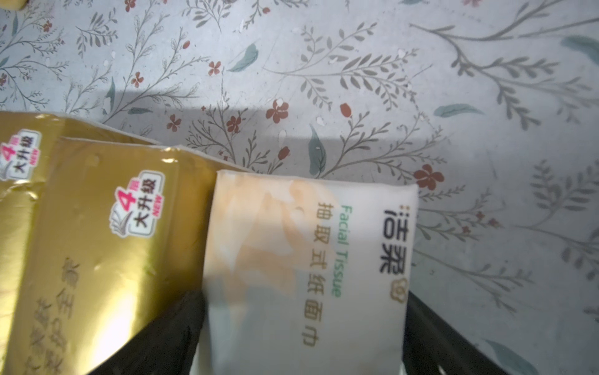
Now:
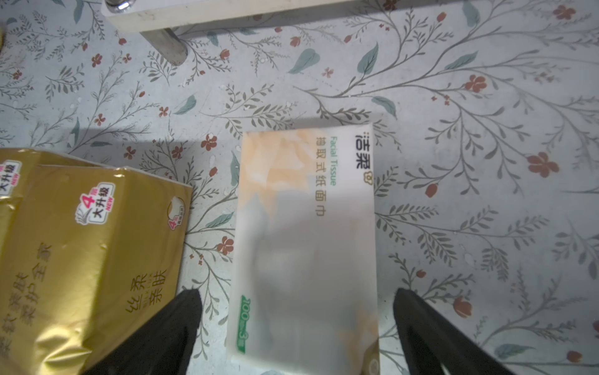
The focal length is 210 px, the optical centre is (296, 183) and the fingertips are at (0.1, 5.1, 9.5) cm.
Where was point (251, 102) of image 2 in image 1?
[339, 52]
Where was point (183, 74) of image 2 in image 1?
[239, 14]
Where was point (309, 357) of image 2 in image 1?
out of view
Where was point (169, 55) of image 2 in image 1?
out of view
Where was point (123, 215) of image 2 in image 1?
[177, 224]
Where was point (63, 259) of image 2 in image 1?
[95, 288]
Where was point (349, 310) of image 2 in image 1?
out of view
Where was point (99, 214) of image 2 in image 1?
[144, 222]
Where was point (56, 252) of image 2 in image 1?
[86, 276]
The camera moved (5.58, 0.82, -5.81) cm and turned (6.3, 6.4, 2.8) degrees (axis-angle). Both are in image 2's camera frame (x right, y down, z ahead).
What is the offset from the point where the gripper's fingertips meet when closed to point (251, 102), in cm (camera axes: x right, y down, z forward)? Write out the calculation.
Same point in image 1: (339, 52)
Lens distortion: small
Corrected for the turn = (339, 52) rotated by (-6.3, -6.4, -2.8) degrees = (308, 82)
Parallax in x = 308 - 251 = 57 px
Pixels from centre = 308 - 296 = 12 px
Depth = (focal length * move right - pixels from centre * move ahead) / parallax = (210 * 5.58 - 12 * (-5.81)) / 57 = (1171.8 - (-69.72)) / 57 = 1241.52 / 57 = 21.8 cm
Right of the camera ≈ -4.7 cm
Down from the camera ≈ -7.8 cm
Offset = (right, down, depth) - fingertips = (-4.7, -7.8, 21.8) - (0.1, 5.1, 9.5) = (-4.8, -12.9, 12.3) cm
Between the fingers? no
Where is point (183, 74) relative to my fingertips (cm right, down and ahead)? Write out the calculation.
Same point in image 1: (239, 14)
Lens distortion: small
Corrected for the turn = (239, 14) rotated by (-6.3, -6.4, -2.8) degrees = (211, 47)
Parallax in x = 211 - 183 = 28 px
Pixels from centre = 211 - 296 = -85 px
Depth = (focal length * move right - pixels from centre * move ahead) / parallax = (210 * 5.58 - (-85) * (-5.81)) / 28 = (1171.8 - 493.85) / 28 = 677.95 / 28 = 24.2 cm
Right of the camera ≈ -13.2 cm
Down from the camera ≈ -11.7 cm
Offset = (right, down, depth) - fingertips = (-13.2, -11.7, 24.2) - (0.1, 5.1, 9.5) = (-13.3, -16.8, 14.7) cm
Between the fingers? no
